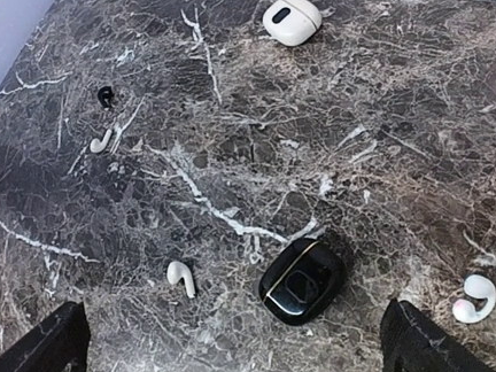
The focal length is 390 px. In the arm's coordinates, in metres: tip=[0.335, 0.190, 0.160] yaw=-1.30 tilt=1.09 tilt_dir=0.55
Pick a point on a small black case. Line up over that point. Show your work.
Small black case: pixel (307, 276)
Where the gripper would land: (357, 337)
Error right in the image ≈ -0.022 m
Error up in the image ≈ 0.039 m
Image right, in the arm's axes = (cos(yaw), sin(yaw)) = (cos(-1.30), sin(-1.30)) = (0.267, -0.964)
Image up, in the arm's axes = (-sin(yaw), cos(yaw)) = (0.964, 0.267)
Move = error right × image right + error up × image up = -0.022 × (0.267, -0.964) + 0.039 × (0.964, 0.267) = (0.032, 0.032) m
Target = tip + move = (0.335, 0.190) + (0.032, 0.032) = (0.367, 0.222) m
Distance to move = √(0.032² + 0.032²) = 0.045 m
Already lined up (within 0.02 m)? 0.045 ≥ 0.02, so no
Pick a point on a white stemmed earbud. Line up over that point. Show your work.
White stemmed earbud: pixel (179, 271)
Where the gripper would land: (357, 337)
Error right in the image ≈ -0.125 m
Error up in the image ≈ 0.057 m
Image right, in the arm's axes = (cos(yaw), sin(yaw)) = (cos(-1.30), sin(-1.30)) = (0.267, -0.964)
Image up, in the arm's axes = (-sin(yaw), cos(yaw)) = (0.964, 0.267)
Move = error right × image right + error up × image up = -0.125 × (0.267, -0.964) + 0.057 × (0.964, 0.267) = (0.022, 0.136) m
Target = tip + move = (0.335, 0.190) + (0.022, 0.136) = (0.357, 0.326) m
Distance to move = √(0.022² + 0.136²) = 0.138 m
Already lined up (within 0.02 m)? 0.138 ≥ 0.02, so no
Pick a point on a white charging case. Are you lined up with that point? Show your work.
White charging case: pixel (292, 18)
Where the gripper would land: (357, 337)
Error right in the image ≈ -0.011 m
Error up in the image ≈ 0.248 m
Image right, in the arm's axes = (cos(yaw), sin(yaw)) = (cos(-1.30), sin(-1.30)) = (0.267, -0.964)
Image up, in the arm's axes = (-sin(yaw), cos(yaw)) = (0.964, 0.267)
Move = error right × image right + error up × image up = -0.011 × (0.267, -0.964) + 0.248 × (0.964, 0.267) = (0.236, 0.077) m
Target = tip + move = (0.335, 0.190) + (0.236, 0.077) = (0.571, 0.267) m
Distance to move = √(0.236² + 0.077²) = 0.248 m
Lined up (within 0.02 m)? 0.248 ≥ 0.02, so no
